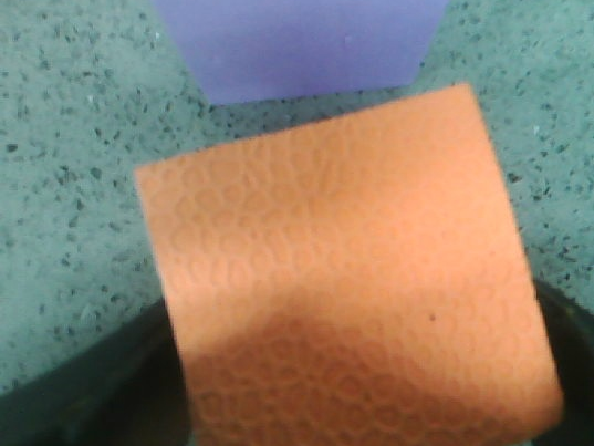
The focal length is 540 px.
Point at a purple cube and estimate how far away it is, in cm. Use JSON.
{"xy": [267, 24], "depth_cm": 11.5}
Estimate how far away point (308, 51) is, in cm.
13.0
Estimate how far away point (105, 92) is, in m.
0.16
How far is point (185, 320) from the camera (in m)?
0.08
